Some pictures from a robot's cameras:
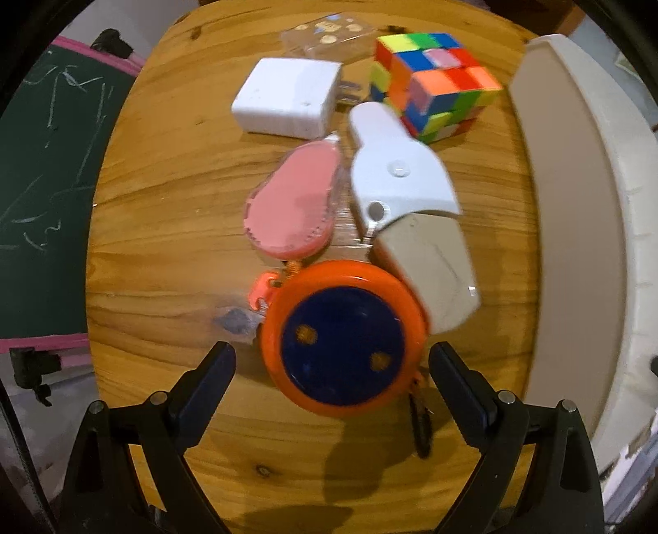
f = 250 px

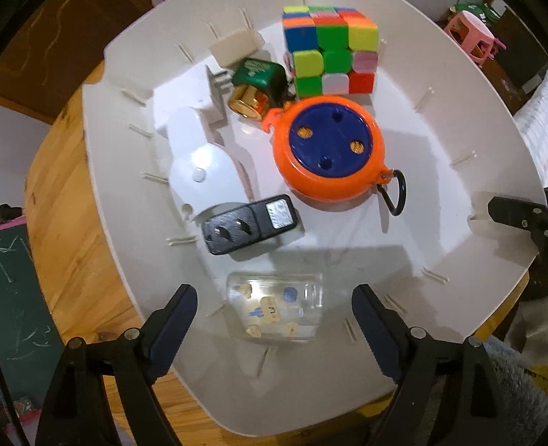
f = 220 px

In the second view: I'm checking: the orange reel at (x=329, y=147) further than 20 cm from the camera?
no
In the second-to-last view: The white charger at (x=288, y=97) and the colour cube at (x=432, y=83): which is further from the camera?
white charger
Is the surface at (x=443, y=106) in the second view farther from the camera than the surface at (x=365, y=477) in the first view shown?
no
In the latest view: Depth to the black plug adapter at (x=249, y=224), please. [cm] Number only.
13.6
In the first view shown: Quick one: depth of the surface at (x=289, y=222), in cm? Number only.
11.9
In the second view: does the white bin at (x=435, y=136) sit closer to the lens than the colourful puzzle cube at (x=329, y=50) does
no
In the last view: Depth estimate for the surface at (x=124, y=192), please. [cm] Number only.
13.0
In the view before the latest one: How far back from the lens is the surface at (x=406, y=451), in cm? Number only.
13.4
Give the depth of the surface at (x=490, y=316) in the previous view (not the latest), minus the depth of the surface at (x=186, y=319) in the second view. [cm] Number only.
4.2
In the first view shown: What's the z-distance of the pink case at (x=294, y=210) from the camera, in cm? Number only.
12.0
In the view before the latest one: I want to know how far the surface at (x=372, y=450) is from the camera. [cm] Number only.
13.5
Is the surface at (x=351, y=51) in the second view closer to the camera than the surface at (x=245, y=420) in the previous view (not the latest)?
yes
